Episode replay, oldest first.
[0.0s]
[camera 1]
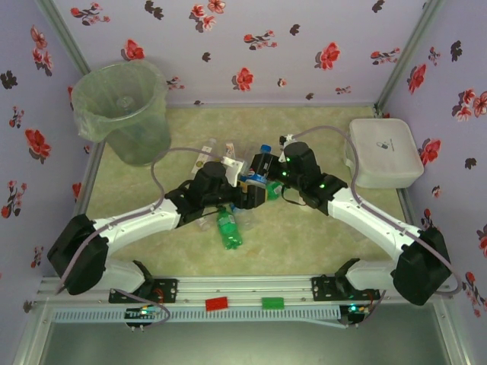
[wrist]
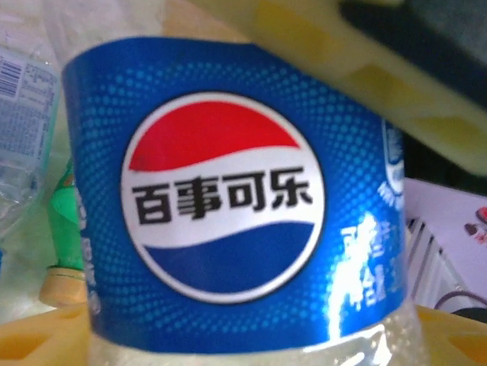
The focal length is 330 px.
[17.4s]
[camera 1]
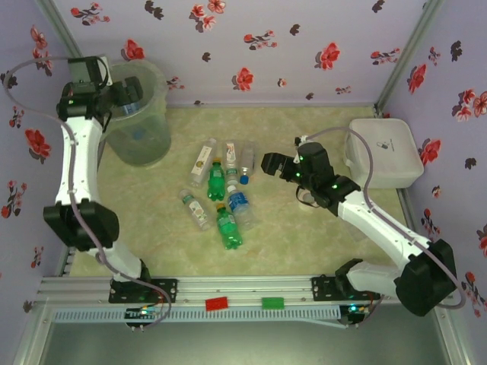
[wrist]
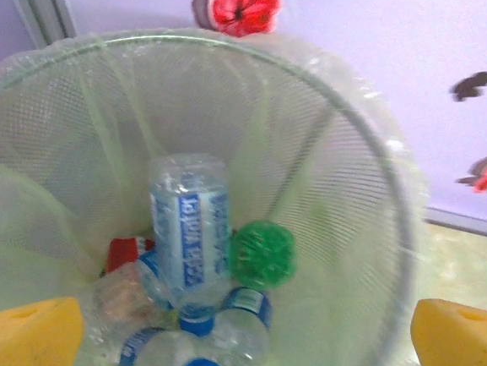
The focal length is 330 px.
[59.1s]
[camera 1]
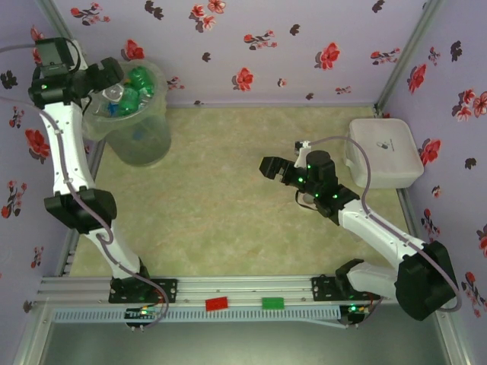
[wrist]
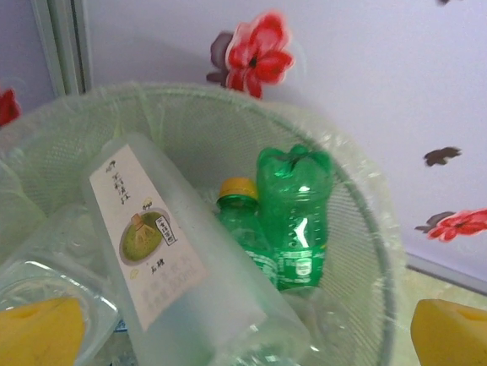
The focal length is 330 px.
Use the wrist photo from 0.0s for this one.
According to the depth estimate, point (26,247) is 21.7 centimeters from the camera.
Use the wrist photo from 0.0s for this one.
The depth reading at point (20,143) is 19.0 centimeters.
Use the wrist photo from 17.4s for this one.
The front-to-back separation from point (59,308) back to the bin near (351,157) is 13.9 centimeters.
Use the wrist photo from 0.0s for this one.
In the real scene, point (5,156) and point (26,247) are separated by 6.8 centimeters, point to point.
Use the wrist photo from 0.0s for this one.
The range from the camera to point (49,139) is 21.0 centimeters.
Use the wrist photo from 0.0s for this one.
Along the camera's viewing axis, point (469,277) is 61.1 centimeters out.
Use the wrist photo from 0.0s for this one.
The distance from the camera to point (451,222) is 60.2 centimeters.
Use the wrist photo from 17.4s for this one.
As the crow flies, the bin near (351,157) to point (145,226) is 27.9 centimeters.
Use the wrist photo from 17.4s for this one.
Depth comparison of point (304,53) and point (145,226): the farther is point (145,226).
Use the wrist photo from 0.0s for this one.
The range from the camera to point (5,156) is 18.2 centimeters.
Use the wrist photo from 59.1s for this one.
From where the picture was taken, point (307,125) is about 26.8 centimeters away.
